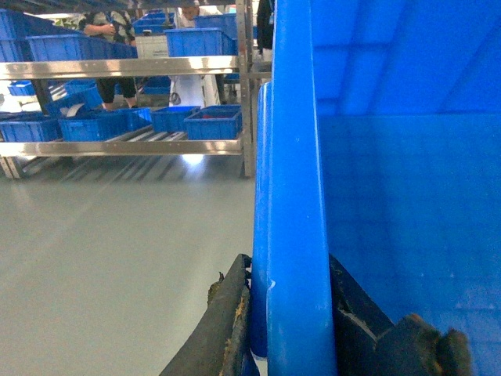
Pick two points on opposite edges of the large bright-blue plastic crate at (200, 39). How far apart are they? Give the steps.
Physical size ≈ 13.7 cm
Endpoints: (200, 29), (201, 54)
Size in pixels = √((201 − 200)² + (54 − 29)²) = 25 px
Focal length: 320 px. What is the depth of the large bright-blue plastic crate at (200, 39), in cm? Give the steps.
Distance = focal length × physical size ÷ size in pixels = 320 × 13.7 ÷ 25 = 175.4 cm
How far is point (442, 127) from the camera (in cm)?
27.5
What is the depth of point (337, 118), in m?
0.292
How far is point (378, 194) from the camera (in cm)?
25.6
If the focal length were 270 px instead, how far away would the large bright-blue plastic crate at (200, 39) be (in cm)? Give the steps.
Distance = focal length × physical size ÷ size in pixels = 270 × 13.7 ÷ 25 = 148.0 cm
